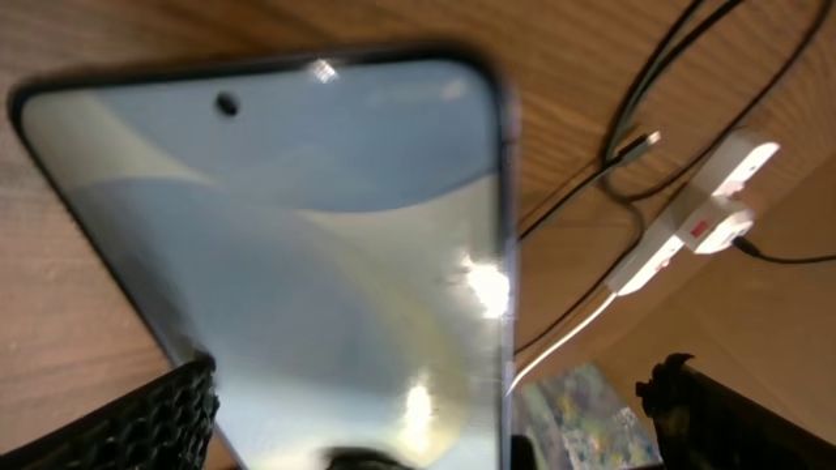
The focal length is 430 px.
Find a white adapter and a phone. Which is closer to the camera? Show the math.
White adapter: pixel (703, 219), depth ~ 38.5 cm
Phone: pixel (282, 187), depth ~ 6.2 cm
Comparison: 6.2 < 38.5
Answer: phone
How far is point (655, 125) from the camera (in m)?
0.29
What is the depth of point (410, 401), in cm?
8.6
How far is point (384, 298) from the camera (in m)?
0.07
